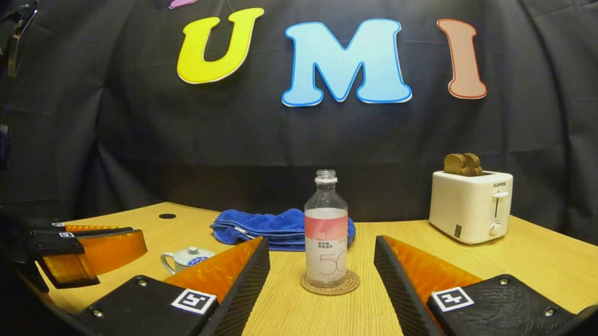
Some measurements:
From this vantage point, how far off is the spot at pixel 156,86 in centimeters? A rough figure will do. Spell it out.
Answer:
Seventy-seven centimetres
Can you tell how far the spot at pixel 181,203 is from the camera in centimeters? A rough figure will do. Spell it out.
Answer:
Seventy-nine centimetres
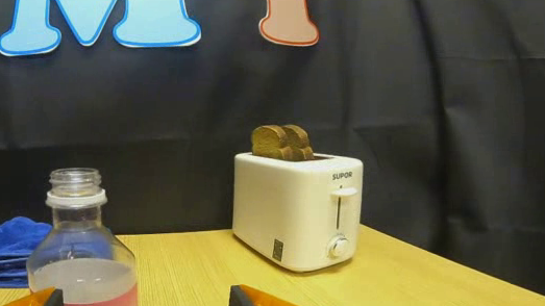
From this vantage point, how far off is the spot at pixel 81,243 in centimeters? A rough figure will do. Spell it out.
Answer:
Fourteen centimetres
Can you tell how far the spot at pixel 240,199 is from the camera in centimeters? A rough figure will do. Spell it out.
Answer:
Fifty-three centimetres
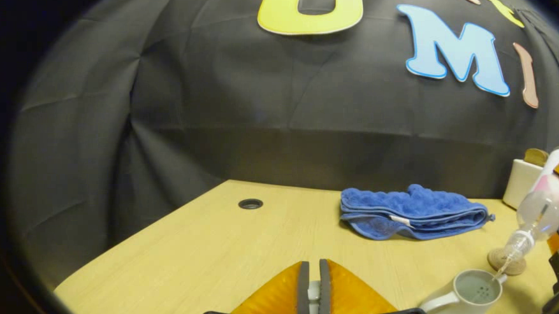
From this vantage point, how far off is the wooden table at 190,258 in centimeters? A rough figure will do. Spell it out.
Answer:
Twenty-five centimetres
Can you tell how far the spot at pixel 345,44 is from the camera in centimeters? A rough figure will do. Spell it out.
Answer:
Forty-five centimetres
